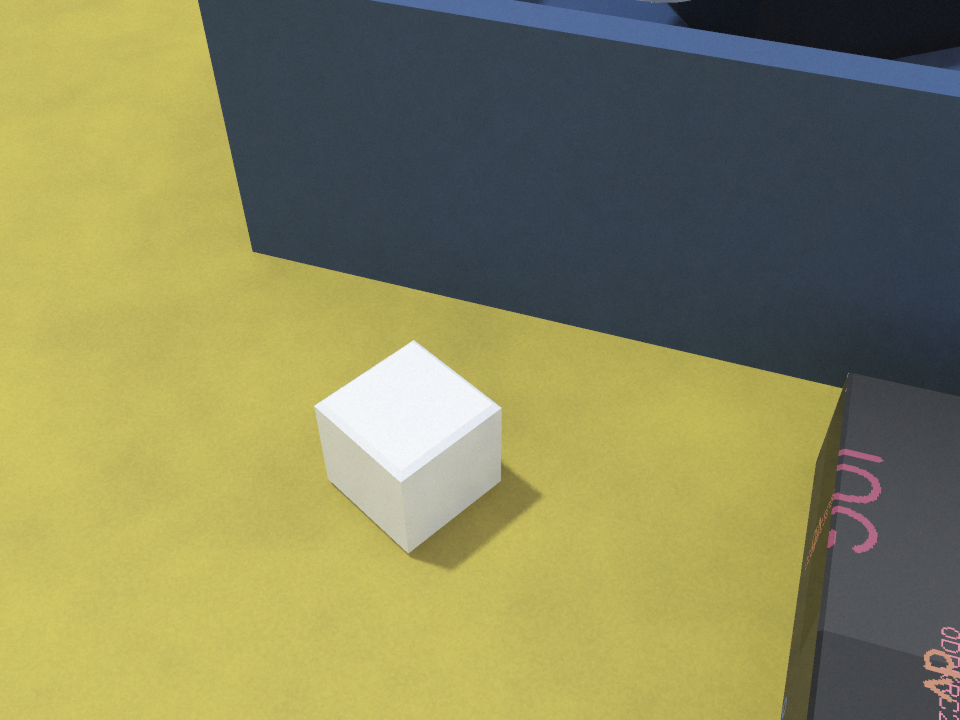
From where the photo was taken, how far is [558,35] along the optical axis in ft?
0.64

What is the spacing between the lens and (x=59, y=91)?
0.32 meters

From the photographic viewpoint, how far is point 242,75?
22.8 centimetres

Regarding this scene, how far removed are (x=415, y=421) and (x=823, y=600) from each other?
0.08 meters

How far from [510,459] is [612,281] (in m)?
0.05

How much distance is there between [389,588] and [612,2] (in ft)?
0.76

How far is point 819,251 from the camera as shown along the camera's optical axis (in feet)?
0.69

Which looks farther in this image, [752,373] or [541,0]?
[541,0]

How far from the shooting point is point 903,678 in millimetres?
155

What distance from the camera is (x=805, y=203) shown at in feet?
0.67

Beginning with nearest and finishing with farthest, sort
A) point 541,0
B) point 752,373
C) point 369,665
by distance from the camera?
point 369,665 → point 752,373 → point 541,0

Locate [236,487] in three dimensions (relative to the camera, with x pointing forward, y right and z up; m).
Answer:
(0.216, -0.050, -0.026)

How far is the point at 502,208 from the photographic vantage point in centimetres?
23.0

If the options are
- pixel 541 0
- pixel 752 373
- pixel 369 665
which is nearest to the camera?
pixel 369 665

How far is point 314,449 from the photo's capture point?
0.731ft

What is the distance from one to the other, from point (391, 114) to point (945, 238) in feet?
0.37

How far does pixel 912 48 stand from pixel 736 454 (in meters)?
0.17

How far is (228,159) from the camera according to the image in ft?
0.97

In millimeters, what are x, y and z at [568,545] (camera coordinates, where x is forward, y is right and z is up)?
(205, 17, -36)

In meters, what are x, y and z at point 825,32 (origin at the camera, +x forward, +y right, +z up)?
(0.307, 0.101, 0.096)

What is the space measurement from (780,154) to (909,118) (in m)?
0.02

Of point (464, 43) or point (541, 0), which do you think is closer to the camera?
point (464, 43)
